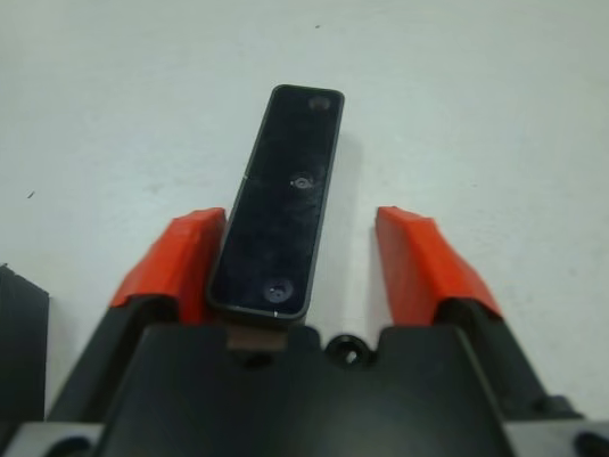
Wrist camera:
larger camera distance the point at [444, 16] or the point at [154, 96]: the point at [444, 16]
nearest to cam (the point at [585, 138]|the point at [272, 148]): the point at [272, 148]
